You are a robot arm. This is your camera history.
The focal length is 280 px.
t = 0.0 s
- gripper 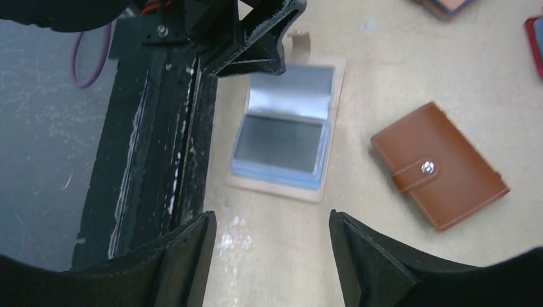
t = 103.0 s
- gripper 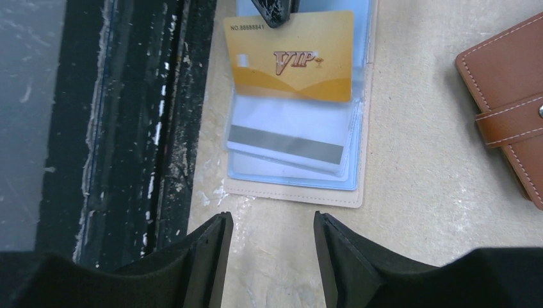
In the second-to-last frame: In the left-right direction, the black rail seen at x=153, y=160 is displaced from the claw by 5.6 inches to the left.
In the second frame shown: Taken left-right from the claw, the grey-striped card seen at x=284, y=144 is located 0.3 inches to the right.
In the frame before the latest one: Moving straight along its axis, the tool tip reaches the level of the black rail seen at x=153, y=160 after 5.5 inches.
